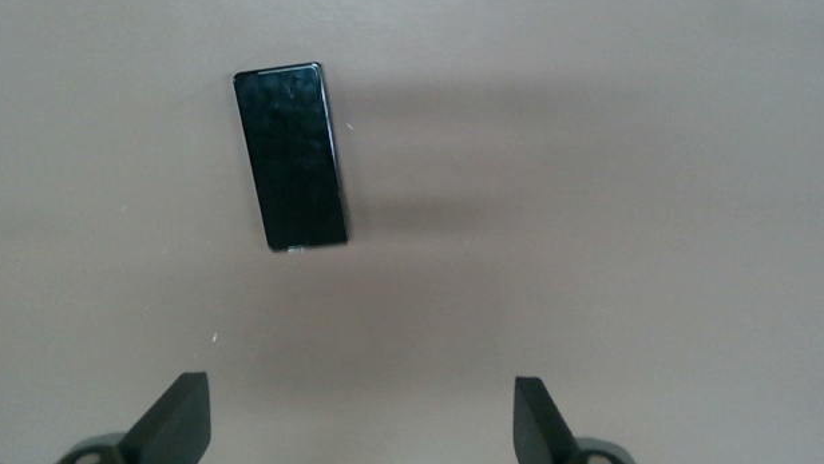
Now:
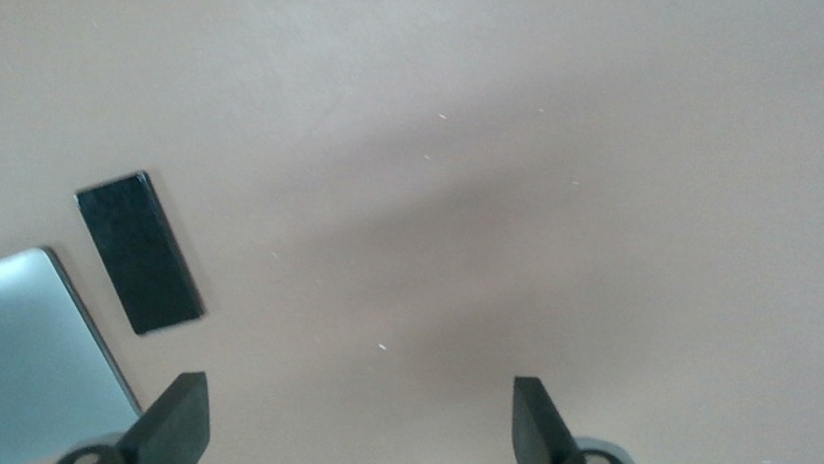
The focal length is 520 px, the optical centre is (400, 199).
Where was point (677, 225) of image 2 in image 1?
[552, 317]
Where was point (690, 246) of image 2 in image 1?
[558, 341]
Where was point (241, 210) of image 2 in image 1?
[99, 148]
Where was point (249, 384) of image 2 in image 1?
[60, 329]
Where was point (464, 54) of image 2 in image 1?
[393, 68]
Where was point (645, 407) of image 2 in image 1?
out of view
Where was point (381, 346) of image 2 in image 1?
[213, 336]
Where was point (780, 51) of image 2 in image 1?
[713, 183]
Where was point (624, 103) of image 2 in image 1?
[542, 179]
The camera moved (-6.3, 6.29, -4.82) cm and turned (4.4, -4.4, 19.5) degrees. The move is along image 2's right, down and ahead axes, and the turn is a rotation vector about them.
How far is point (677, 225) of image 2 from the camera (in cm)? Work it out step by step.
Same point in image 1: (552, 317)
Lens distortion: small
Corrected for the turn = (552, 317) rotated by (-4.4, 4.4, -19.5) degrees = (638, 295)
Parallax in y = 295 - 225 = 70 px
Pixels from centre = 295 - 199 = 96 px
Depth = (focal length × move down - pixels from centre × move ahead) / parallax = (520 × 6.29 - 96 × (-4.82)) / 70 = (3270.8 - (-462.72)) / 70 = 3733.52 / 70 = 53.3 cm
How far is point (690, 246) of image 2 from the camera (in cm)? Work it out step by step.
Same point in image 1: (558, 341)
Lens distortion: small
Corrected for the turn = (558, 341) rotated by (-4.4, 4.4, -19.5) degrees = (654, 317)
Parallax in y = 317 - 246 = 71 px
Pixels from centre = 317 - 199 = 118 px
Depth = (focal length × move down - pixels from centre × move ahead) / parallax = (520 × 6.29 - 118 × (-4.82)) / 71 = (3270.8 - (-568.76)) / 71 = 3839.56 / 71 = 54.1 cm
